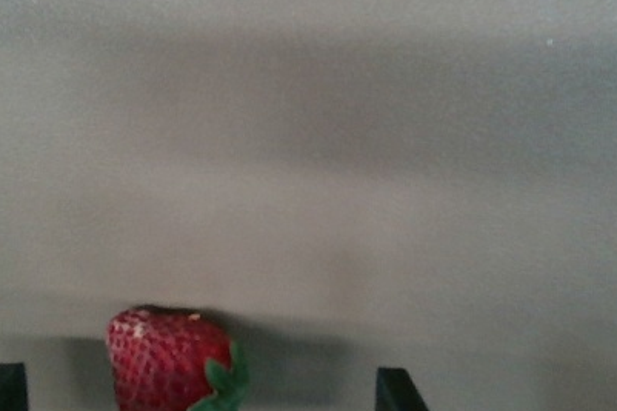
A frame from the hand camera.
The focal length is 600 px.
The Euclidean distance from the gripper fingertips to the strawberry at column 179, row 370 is 3.1 centimeters.
